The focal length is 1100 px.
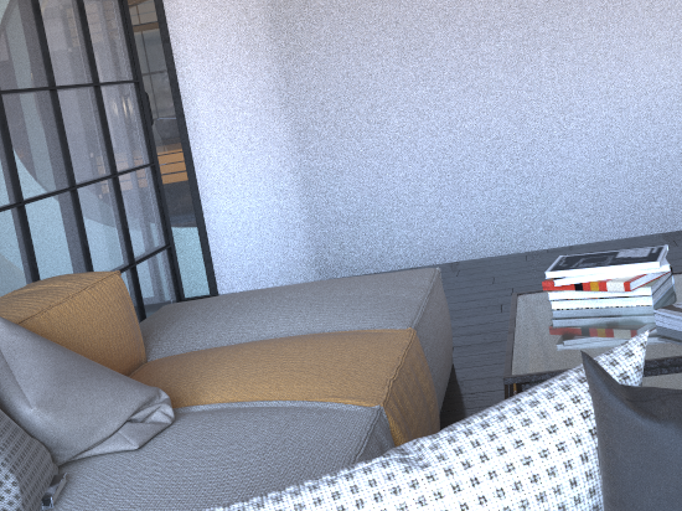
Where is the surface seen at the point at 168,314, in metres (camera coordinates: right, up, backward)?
(-0.57, -0.19, -3.62)

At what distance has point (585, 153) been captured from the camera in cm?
559

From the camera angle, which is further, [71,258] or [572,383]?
[71,258]

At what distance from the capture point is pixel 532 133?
5.61m

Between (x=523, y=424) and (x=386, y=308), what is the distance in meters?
2.25

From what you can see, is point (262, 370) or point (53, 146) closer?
point (262, 370)

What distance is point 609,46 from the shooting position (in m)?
5.47

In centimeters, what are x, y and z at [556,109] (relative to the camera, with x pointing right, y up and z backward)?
(109, 74, -558)

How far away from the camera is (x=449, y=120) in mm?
5680

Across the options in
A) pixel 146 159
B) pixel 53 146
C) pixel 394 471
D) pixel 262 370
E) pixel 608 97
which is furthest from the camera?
pixel 608 97

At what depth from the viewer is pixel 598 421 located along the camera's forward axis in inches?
34.2

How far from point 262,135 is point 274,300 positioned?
102 inches

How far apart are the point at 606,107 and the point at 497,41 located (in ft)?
2.11

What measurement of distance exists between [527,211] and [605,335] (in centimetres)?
340

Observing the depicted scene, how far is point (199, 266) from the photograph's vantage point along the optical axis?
6.09 metres

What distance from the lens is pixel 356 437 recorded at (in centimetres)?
211

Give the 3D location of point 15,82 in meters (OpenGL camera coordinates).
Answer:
(-1.12, 0.59, -3.76)

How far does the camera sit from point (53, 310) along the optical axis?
104 inches

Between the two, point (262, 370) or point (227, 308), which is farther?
point (227, 308)

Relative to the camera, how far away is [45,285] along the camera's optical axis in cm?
286

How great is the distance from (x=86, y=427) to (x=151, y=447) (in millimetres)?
126

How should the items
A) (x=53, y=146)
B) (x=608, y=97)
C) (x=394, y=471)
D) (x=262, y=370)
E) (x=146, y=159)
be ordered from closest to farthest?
(x=394, y=471)
(x=262, y=370)
(x=53, y=146)
(x=146, y=159)
(x=608, y=97)

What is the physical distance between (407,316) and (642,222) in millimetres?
2860
